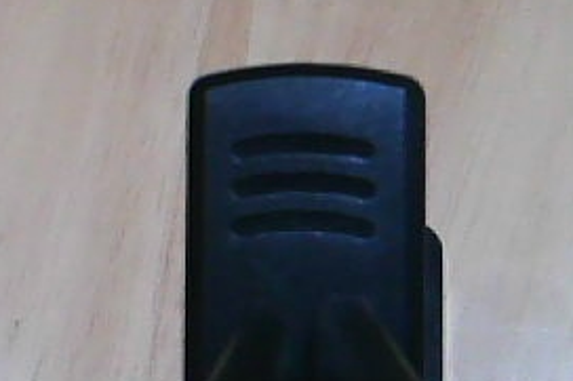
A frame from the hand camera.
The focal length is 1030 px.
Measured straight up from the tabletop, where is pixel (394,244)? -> Its height is 3.3in.
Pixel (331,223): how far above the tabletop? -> It's 3.3in up.
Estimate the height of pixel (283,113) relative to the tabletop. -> Its height is 3.4in.
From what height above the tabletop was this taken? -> The camera is at 8.3in.
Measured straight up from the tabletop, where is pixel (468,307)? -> It's 0.0in up.
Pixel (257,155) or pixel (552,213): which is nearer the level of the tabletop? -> It's pixel (552,213).
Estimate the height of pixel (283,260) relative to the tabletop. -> It's 3.2in up.
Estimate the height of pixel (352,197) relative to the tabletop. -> Its height is 3.4in.
